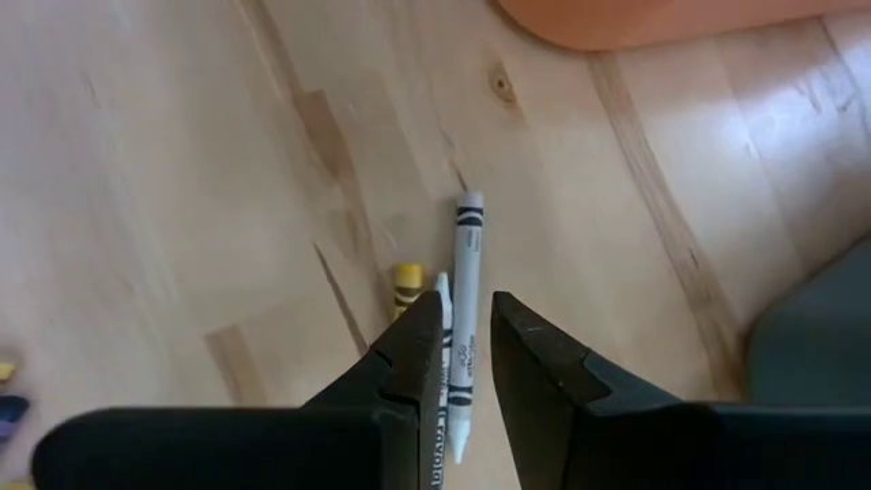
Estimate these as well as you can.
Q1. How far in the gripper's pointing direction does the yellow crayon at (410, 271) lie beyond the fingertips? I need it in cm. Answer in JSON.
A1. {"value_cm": 3.9}

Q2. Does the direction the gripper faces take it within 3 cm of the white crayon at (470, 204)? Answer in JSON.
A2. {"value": true}

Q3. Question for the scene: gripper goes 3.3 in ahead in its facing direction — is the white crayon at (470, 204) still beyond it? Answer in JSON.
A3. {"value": false}

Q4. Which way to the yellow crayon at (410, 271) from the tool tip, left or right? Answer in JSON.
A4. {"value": "left"}

